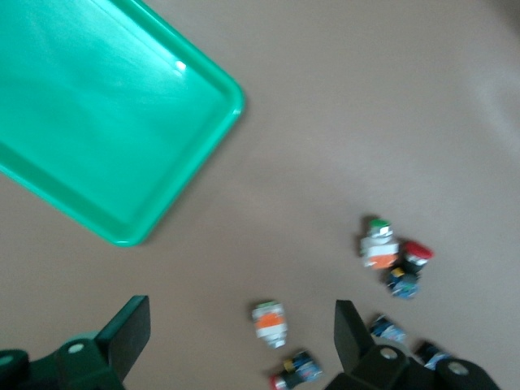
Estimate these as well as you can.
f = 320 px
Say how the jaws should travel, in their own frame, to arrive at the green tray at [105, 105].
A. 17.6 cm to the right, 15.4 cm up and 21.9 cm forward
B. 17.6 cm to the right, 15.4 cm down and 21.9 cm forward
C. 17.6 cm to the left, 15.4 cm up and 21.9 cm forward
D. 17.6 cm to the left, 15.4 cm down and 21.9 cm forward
C
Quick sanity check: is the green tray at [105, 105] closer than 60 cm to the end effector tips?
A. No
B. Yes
B
